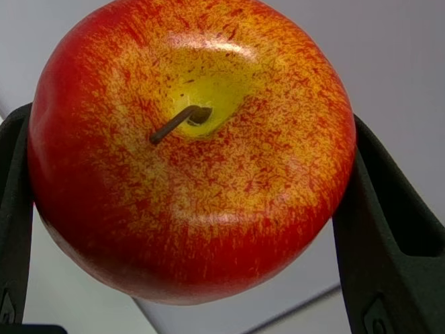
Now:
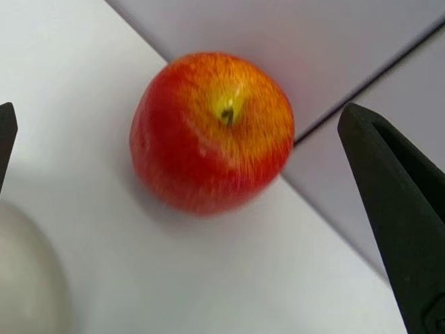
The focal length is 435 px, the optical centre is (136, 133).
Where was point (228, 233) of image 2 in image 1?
out of view
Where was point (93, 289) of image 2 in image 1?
out of view
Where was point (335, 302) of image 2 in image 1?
out of view
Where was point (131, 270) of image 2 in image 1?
out of view
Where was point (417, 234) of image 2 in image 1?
on the gripper
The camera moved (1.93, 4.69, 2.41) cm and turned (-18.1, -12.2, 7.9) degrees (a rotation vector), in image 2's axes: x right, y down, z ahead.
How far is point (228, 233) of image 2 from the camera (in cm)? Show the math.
Same point in image 1: out of view, so can't triangulate
Depth by eye ≈ 27.9 cm
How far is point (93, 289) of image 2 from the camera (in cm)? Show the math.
Same point in image 1: out of view, so can't triangulate
Depth by eye ≈ 24.4 cm
